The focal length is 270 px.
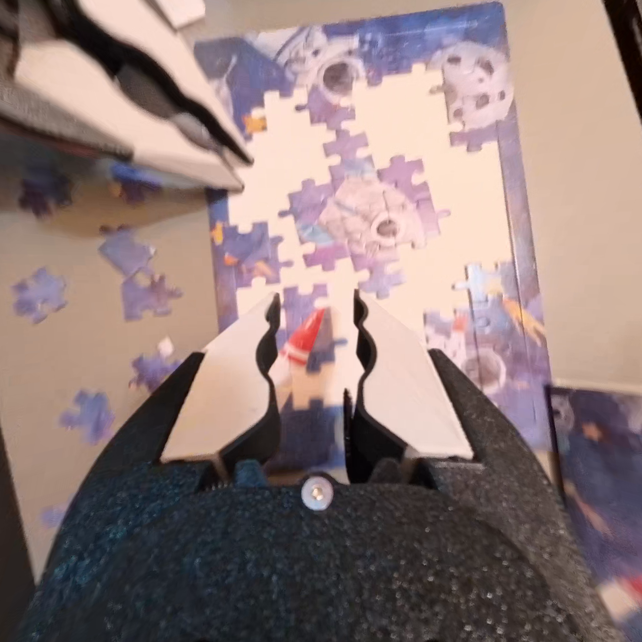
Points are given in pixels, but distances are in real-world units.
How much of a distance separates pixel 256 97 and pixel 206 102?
55mm

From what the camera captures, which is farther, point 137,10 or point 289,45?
point 289,45

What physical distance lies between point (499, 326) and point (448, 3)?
0.226 metres

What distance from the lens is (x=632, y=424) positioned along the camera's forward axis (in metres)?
0.141

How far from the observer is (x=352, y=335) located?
0.182 metres

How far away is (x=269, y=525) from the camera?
47mm

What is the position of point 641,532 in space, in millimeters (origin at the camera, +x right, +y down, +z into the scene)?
(168, 111, 141)

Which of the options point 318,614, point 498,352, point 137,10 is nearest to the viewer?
point 318,614

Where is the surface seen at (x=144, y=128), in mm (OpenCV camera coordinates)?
(-87, -95, 133)

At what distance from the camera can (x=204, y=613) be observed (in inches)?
1.51

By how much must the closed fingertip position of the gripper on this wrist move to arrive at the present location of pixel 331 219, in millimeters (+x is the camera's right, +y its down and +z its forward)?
(8, -55, 33)

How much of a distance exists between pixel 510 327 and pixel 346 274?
0.114m

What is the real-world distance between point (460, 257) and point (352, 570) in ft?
0.605

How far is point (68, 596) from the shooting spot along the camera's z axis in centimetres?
4.3

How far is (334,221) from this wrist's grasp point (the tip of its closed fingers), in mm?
63

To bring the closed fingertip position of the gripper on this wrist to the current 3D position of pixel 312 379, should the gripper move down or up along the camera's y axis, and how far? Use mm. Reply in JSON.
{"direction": "down", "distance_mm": 55}

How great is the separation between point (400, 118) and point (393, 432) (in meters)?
0.209

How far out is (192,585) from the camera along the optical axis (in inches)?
1.61

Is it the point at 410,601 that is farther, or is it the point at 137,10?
the point at 137,10

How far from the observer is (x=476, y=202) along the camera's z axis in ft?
0.597

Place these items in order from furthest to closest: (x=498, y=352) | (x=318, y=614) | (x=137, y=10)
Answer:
(x=498, y=352) > (x=137, y=10) > (x=318, y=614)

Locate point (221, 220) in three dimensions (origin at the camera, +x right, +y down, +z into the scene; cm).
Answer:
(-6.9, -7.0, 18.7)

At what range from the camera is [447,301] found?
18.1cm

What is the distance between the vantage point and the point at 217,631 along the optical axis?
1.46 inches

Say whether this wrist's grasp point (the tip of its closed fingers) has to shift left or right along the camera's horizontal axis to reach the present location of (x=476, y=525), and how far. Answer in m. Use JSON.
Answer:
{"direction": "right", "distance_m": 0.028}

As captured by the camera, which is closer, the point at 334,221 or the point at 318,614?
the point at 318,614
